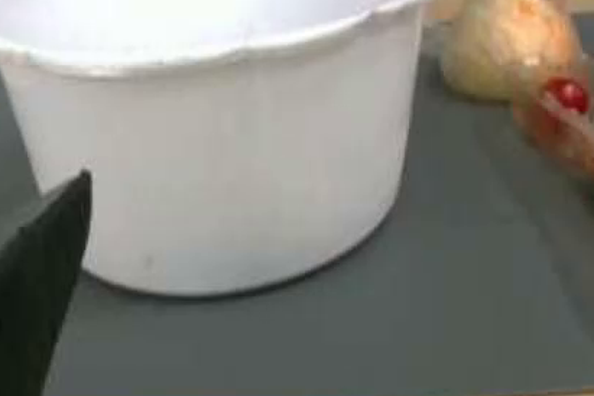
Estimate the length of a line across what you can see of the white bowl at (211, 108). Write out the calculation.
True span ~ 16.7 cm
Edges: (21, 136), (413, 80)
Span in pixels = sqrt((413 - 21)**2 + (136 - 80)**2) = 396 px
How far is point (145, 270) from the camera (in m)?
0.289
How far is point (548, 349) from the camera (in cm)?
26.2
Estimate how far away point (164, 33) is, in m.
0.429
